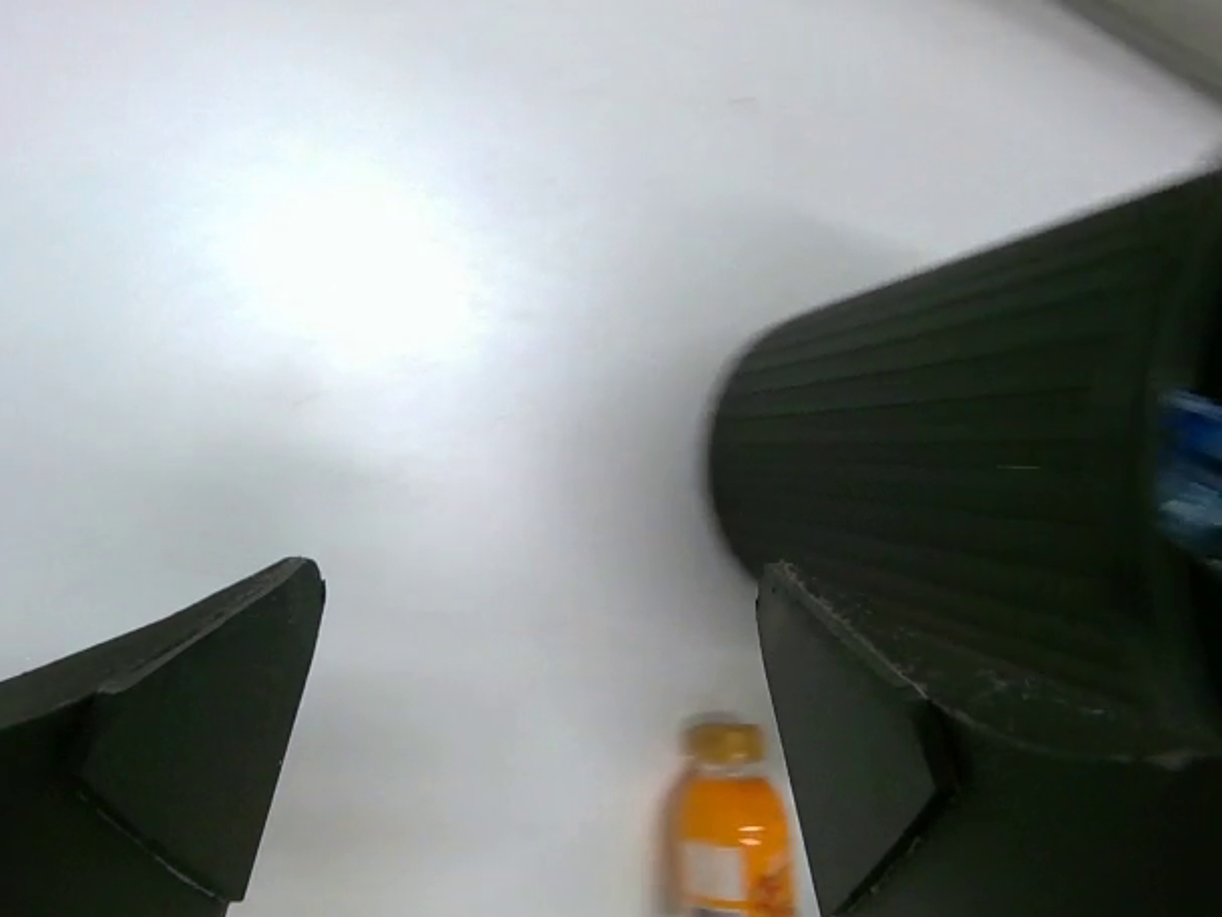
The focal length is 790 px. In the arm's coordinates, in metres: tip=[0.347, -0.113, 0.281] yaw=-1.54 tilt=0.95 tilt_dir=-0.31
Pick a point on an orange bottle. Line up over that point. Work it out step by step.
Orange bottle: at (734, 867)
Spot straight below the gripper: (335, 522)
Error right in the image ~ 0.195 m
Error up in the image ~ -0.185 m
Image right, in the arm's axes = (cos(yaw), sin(yaw)) = (cos(-1.54), sin(-1.54)) = (0.031, -1.000)
Image up, in the arm's axes = (-sin(yaw), cos(yaw)) = (1.000, 0.031)
Move = error right * image right + error up * image up = 0.195 * (0.031, -1.000) + (-0.185) * (1.000, 0.031) = (-0.179, -0.201) m
Target = tip + move = (0.347, -0.113) + (-0.179, -0.201) = (0.168, -0.314) m
Length of the move = sqrt((-0.179)**2 + (-0.201)**2) = 0.269 m
Lined up before the move (within 0.02 m)? 0.269 >= 0.02, so no
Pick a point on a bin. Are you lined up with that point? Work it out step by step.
Bin: at (941, 485)
Spot straight below the gripper: (335, 522)
Error right in the image ~ 0.173 m
Error up in the image ~ 0.018 m
Image right, in the arm's axes = (cos(yaw), sin(yaw)) = (cos(-1.54), sin(-1.54)) = (0.031, -1.000)
Image up, in the arm's axes = (-sin(yaw), cos(yaw)) = (1.000, 0.031)
Move = error right * image right + error up * image up = 0.173 * (0.031, -1.000) + 0.018 * (1.000, 0.031) = (0.023, -0.172) m
Target = tip + move = (0.347, -0.113) + (0.023, -0.172) = (0.370, -0.285) m
Length of the move = sqrt(0.023**2 + (-0.172)**2) = 0.174 m
Lined up (within 0.02 m)? 0.174 >= 0.02, so no
